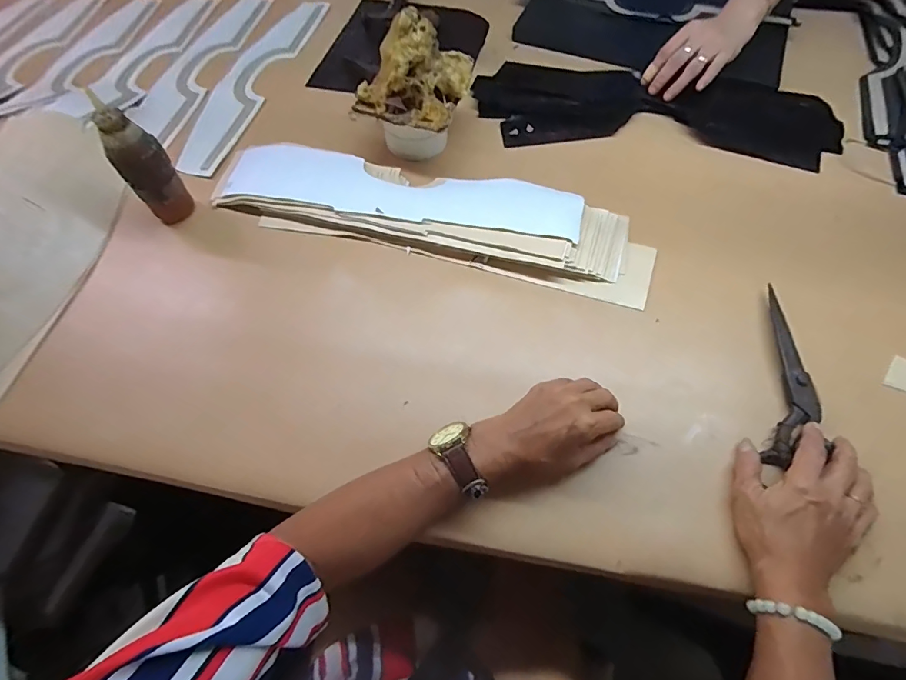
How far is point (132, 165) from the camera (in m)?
0.462
